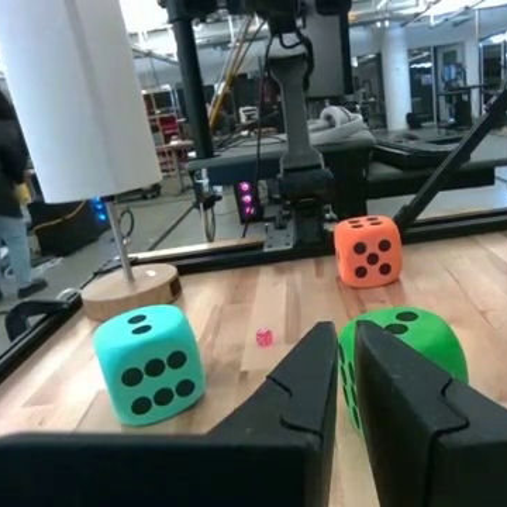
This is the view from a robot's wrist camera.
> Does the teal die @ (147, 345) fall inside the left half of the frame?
yes
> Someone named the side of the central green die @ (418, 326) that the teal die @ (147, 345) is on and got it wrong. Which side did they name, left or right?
right
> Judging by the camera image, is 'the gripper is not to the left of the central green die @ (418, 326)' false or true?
false
